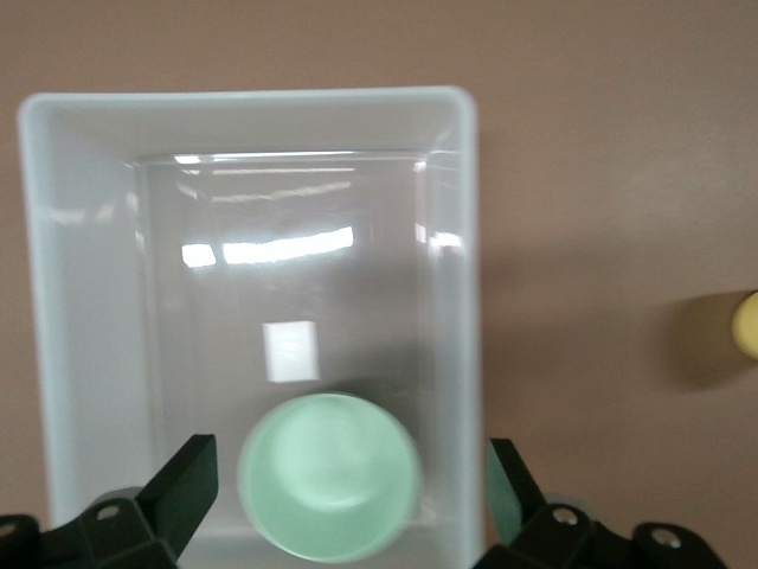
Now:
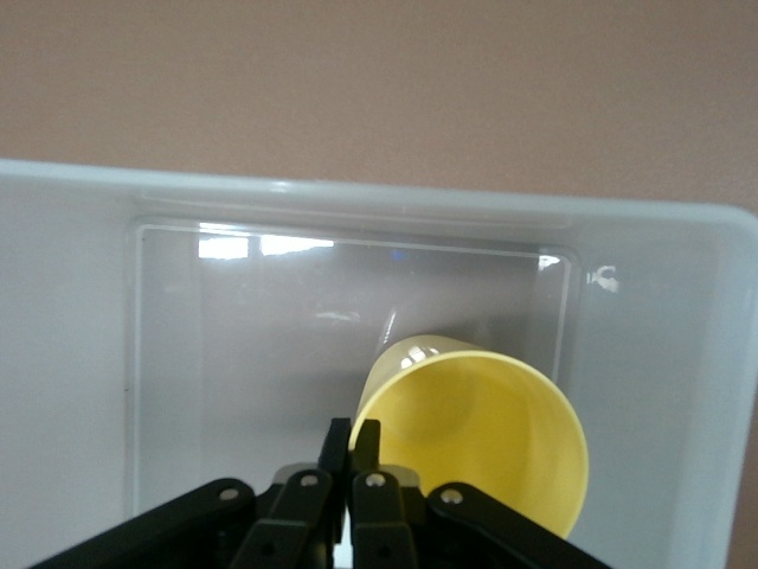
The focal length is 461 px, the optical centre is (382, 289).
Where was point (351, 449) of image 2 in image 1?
on the gripper
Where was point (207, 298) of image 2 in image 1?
[193, 209]
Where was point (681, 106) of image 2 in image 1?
[474, 64]
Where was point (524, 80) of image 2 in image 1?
[380, 55]
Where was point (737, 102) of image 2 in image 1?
[505, 60]
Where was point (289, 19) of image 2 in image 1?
[230, 27]
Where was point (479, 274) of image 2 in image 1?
[366, 176]
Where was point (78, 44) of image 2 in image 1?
[91, 51]
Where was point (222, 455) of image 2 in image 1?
[212, 316]
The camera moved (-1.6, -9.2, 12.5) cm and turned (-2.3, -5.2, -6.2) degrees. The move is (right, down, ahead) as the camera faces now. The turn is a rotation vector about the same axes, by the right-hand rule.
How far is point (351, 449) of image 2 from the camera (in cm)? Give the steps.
Same point in image 1: it moves with the camera, so can't triangulate
Depth ≈ 14.1 cm
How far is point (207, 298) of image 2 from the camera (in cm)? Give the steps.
Same point in image 1: (193, 209)
Lens distortion: small
With the camera's turn undone = (193, 209) rotated by (2.3, 5.2, 6.2) degrees = (249, 175)
Parallax in y = 175 − 298 = -123 px
Pixels from centre = 175 − 289 = -114 px
Depth = (focal length × move down − pixels from centre × move ahead) / parallax = (461 × (-9.2) − (-114) × 12.5) / (-123) = (-4241.2 − (-1425)) / (-123) = -2816.2 / (-123) = 22.9 cm
